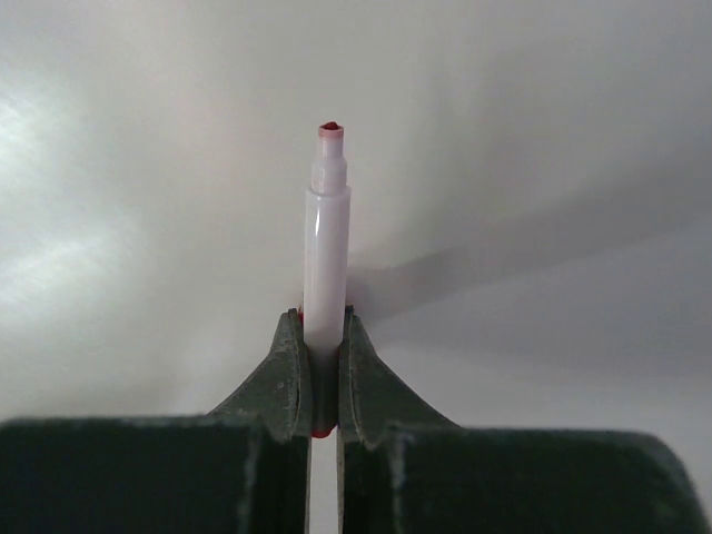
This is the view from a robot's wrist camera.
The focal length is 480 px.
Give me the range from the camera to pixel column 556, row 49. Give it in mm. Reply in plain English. Roughly 110 mm.
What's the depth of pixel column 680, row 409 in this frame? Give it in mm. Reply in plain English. 154 mm, roughly.
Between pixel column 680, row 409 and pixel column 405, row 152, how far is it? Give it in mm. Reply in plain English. approx 120 mm
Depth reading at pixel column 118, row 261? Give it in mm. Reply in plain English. It's roughly 154 mm from the lens.
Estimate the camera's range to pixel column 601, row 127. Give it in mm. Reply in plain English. About 117 mm from the camera.
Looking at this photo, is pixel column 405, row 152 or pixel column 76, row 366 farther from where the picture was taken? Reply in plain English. It's pixel column 76, row 366.
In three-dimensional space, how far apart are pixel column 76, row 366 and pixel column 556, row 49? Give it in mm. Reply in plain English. Somewhere around 192 mm.
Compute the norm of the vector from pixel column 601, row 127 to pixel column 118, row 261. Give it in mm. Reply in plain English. Somewhere around 145 mm.
